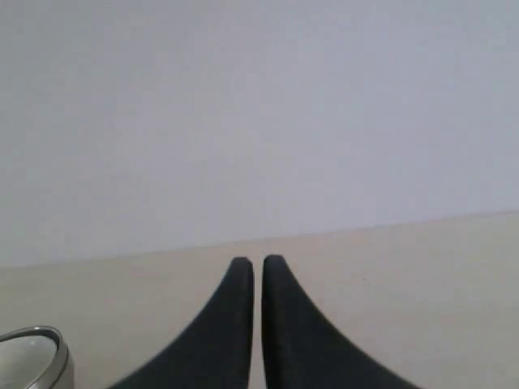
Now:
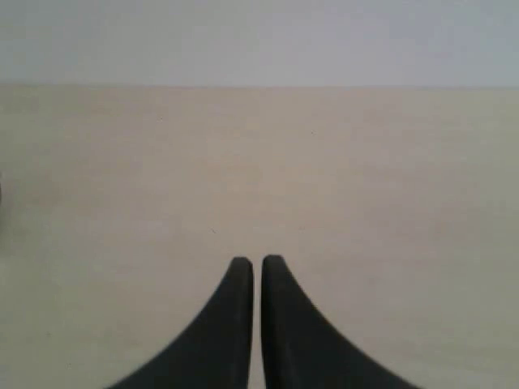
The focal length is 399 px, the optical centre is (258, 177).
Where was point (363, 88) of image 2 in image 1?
[410, 224]
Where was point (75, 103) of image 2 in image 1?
[143, 274]
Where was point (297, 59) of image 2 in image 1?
[339, 206]
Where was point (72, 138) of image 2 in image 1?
[141, 311]
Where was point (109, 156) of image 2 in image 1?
[175, 327]
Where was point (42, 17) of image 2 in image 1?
[115, 203]
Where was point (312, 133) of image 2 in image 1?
[367, 279]
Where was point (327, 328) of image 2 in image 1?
on the gripper
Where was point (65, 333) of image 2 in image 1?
out of view
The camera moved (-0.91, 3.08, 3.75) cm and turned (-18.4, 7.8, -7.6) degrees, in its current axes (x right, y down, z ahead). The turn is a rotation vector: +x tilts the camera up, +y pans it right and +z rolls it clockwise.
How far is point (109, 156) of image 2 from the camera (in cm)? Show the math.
Same point in image 1: (175, 327)
Lens distortion: small
Corrected for the turn = (175, 327) rotated by (18.4, -7.8, 7.6) degrees = (112, 180)
Parallax in y = 180 - 156 = 24 px
Pixels from centre = 180 - 177 = 3 px
Depth = (focal length × move down - pixels from centre × move ahead) / parallax = (399 × 3.08 - 3 × 3.75) / 24 = (1228.92 - 11.25) / 24 = 1217.67 / 24 = 50.7 cm
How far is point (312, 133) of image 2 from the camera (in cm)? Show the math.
Same point in image 1: (367, 279)
Lens distortion: small
Corrected for the turn = (367, 279) rotated by (18.4, -7.8, 7.6) degrees = (302, 157)
Parallax in y = 157 - 133 = 24 px
Pixels from centre = 157 - 177 = -20 px
Depth = (focal length × move down - pixels from centre × move ahead) / parallax = (399 × 3.08 - (-20) × 3.75) / 24 = (1228.92 - (-75)) / 24 = 1303.92 / 24 = 54.3 cm
